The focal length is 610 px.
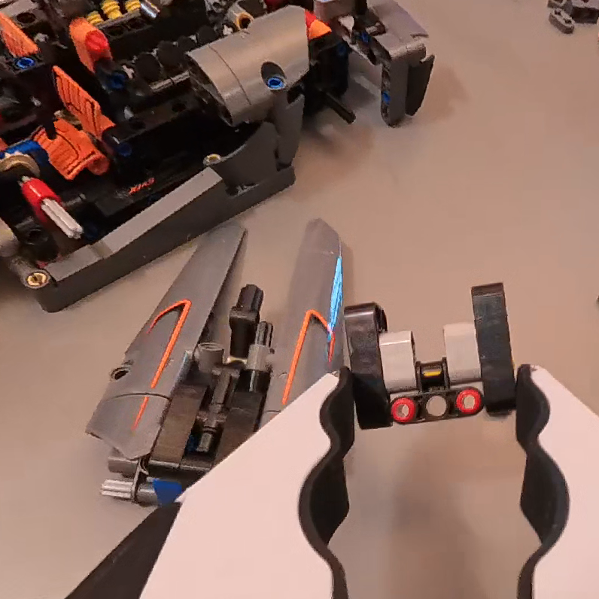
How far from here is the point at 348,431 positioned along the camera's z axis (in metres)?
0.124

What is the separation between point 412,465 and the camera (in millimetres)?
183

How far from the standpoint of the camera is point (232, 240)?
0.238 m

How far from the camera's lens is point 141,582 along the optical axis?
7.9 centimetres

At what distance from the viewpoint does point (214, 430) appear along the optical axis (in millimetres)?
172
